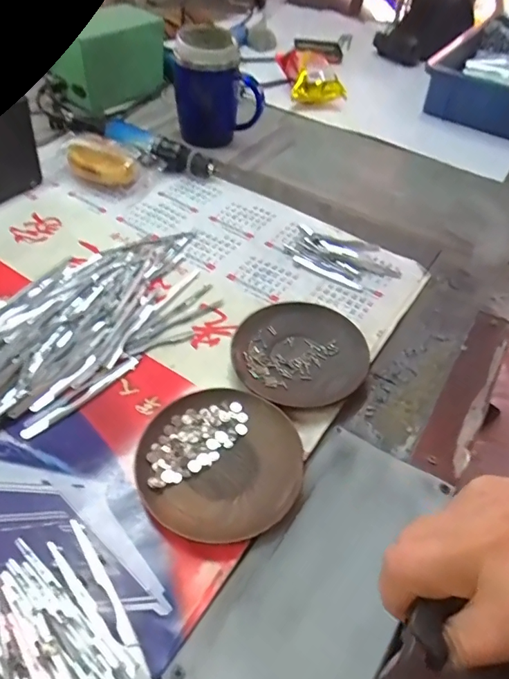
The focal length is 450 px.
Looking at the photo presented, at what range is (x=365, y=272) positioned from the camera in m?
0.490

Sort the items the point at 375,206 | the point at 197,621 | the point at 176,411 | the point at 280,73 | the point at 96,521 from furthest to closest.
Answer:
the point at 280,73 → the point at 375,206 → the point at 176,411 → the point at 96,521 → the point at 197,621

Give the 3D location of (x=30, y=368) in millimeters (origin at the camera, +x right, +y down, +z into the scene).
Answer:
(-181, 23, 366)

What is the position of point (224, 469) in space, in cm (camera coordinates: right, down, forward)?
(-2.2, 9.4, 32.6)

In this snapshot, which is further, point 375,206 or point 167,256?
point 375,206

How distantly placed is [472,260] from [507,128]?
1.400 ft

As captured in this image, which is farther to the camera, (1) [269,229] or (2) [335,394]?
(1) [269,229]

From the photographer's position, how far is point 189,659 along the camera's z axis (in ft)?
0.820

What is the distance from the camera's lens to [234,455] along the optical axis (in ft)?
1.095

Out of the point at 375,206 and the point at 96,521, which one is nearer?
the point at 96,521

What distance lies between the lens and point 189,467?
321 mm

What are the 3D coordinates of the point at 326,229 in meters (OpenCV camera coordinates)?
(0.084, -0.128, 0.531)

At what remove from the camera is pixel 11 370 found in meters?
0.363

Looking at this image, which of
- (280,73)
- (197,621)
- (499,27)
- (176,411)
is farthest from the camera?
(499,27)

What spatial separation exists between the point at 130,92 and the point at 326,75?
0.333 m

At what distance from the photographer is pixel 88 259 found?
1.555 feet

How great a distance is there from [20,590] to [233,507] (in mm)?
133

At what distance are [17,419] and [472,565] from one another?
31.7cm

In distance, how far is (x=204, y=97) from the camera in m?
0.634

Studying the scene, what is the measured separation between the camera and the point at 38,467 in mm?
326

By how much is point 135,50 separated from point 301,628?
2.625ft

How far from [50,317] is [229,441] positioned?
0.199 meters

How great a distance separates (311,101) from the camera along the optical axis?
784 millimetres
